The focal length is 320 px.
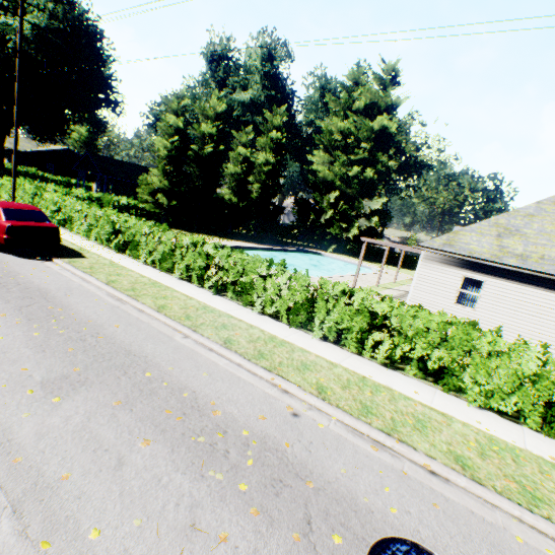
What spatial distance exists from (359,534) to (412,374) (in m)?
5.44

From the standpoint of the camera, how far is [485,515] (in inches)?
175

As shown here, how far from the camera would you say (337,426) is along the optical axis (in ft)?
19.0

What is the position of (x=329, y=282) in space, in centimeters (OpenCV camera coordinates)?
(152, 15, 951)

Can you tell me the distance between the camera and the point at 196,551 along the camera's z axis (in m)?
3.21

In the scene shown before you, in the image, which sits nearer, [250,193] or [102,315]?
[102,315]

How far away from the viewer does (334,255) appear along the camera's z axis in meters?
41.7

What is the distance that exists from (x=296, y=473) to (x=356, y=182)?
4144cm

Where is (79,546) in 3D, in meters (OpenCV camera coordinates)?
(-1.88, 2.55, 3.04)

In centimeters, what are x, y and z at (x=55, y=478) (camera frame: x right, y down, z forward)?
(-253, 229, 367)

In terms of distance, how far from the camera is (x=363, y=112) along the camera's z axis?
42.6m

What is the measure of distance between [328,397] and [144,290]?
7131mm

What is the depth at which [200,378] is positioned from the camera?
20.9ft

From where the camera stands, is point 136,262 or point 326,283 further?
point 136,262

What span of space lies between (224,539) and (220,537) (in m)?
0.05

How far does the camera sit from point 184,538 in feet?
10.9

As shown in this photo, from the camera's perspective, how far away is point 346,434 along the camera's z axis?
5.60 m

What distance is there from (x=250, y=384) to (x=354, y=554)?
3504mm

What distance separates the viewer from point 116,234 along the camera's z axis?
17137 mm

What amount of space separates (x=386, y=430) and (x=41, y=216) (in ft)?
46.2

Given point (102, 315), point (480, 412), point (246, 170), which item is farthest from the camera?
point (246, 170)

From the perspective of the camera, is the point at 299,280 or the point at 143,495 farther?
the point at 299,280

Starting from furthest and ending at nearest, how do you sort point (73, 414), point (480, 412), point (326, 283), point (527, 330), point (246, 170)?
point (246, 170) → point (527, 330) → point (326, 283) → point (480, 412) → point (73, 414)
